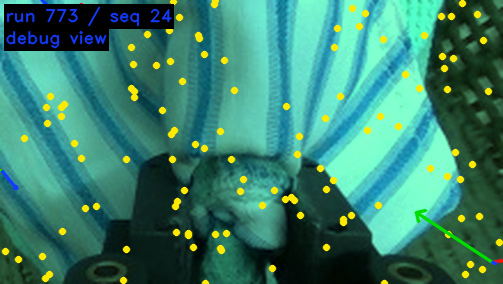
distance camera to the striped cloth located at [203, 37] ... 8.7 cm
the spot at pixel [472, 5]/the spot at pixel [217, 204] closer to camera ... the spot at pixel [217, 204]
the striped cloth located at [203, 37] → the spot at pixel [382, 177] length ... 4.8 cm
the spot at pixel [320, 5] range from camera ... 9.3 cm
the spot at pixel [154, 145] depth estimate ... 10.4 cm
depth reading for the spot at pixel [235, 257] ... 9.0 cm
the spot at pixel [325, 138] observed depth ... 10.2 cm
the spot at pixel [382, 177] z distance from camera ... 10.7 cm
